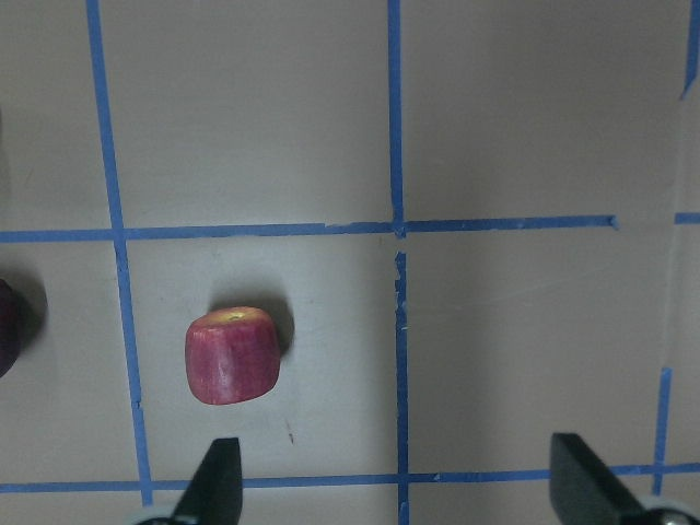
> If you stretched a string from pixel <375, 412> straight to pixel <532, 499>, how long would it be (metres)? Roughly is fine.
0.17 m
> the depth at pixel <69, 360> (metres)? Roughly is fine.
0.45 m
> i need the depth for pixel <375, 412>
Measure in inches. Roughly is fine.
18 in
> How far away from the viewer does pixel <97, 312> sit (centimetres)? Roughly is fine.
44 cm
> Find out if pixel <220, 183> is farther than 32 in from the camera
no
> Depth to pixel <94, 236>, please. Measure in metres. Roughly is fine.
0.43 m
